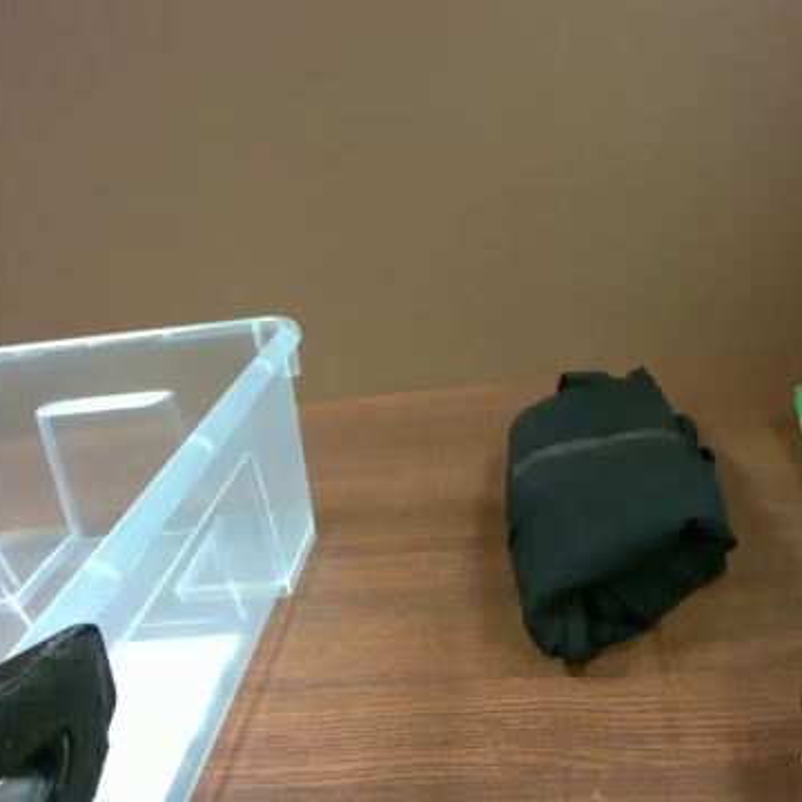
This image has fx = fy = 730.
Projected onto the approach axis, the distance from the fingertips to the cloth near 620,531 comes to 196 millimeters.
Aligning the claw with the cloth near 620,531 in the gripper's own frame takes 62 millimeters to the right and 116 millimeters down.
